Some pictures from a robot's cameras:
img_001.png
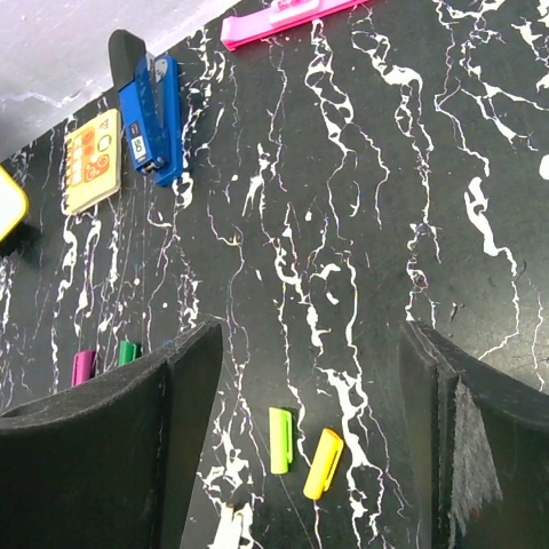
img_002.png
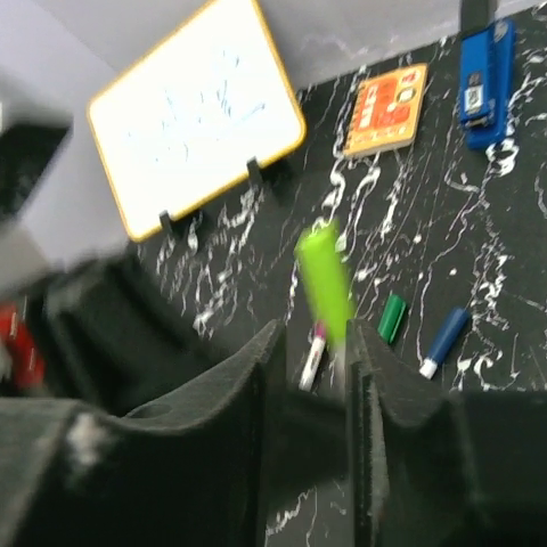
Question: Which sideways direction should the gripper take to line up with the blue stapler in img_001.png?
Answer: Left

